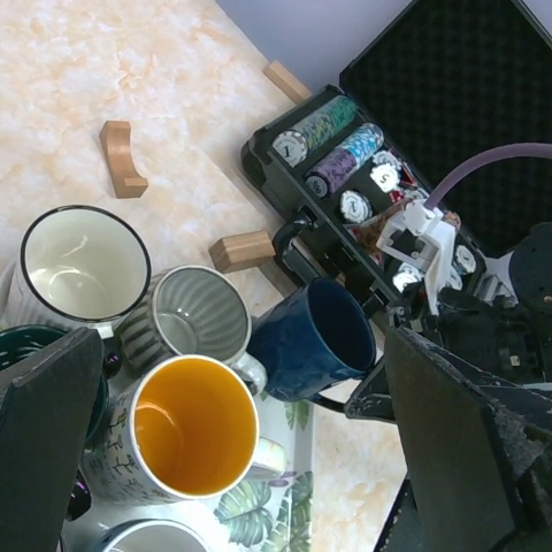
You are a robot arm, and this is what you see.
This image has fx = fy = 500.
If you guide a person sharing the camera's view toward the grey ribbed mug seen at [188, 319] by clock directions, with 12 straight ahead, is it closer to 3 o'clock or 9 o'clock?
9 o'clock
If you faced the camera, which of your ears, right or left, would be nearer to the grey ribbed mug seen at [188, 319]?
right
